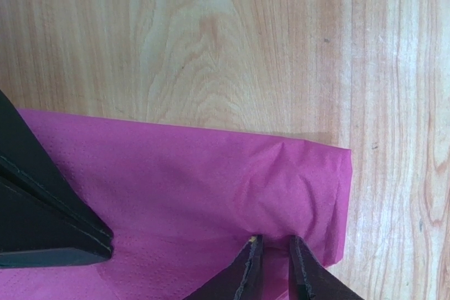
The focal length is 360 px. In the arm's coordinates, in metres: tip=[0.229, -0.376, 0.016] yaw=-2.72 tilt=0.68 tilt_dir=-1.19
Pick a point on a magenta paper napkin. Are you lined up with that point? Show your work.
Magenta paper napkin: at (190, 189)
Spot straight below the gripper: (275, 243)
Gap right in the picture ≈ -0.035 m
Gap up in the picture ≈ 0.024 m
Picture right, in the arm's axes = (cos(yaw), sin(yaw)) = (cos(-2.72), sin(-2.72)) = (-0.912, -0.409)
Picture up, in the arm's axes = (-sin(yaw), cos(yaw)) = (0.409, -0.912)
Move = gap right × picture right + gap up × picture up = -0.035 × (-0.912, -0.409) + 0.024 × (0.409, -0.912) = (0.042, -0.008) m
New position = tip + move = (0.229, -0.376) + (0.042, -0.008) = (0.271, -0.384) m
Length of the move = √(0.042² + (-0.008)²) = 0.043 m
Lined up (within 0.02 m)? 0.043 ≥ 0.02, so no
